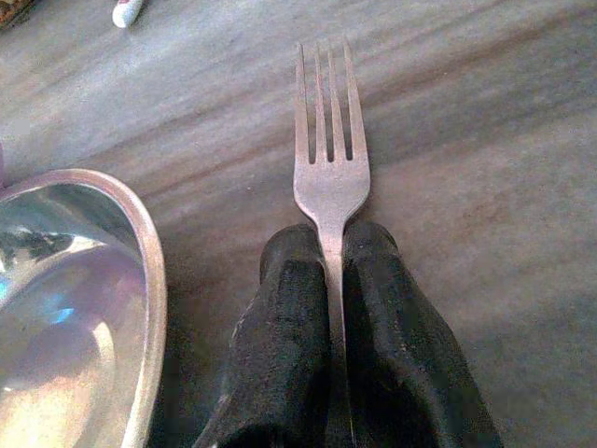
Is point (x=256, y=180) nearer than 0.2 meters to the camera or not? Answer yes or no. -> yes
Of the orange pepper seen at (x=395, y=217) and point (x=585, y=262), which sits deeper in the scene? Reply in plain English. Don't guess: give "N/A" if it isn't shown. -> N/A
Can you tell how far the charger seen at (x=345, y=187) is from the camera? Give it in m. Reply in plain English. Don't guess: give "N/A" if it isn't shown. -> N/A
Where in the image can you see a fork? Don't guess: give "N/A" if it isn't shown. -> (x=331, y=189)
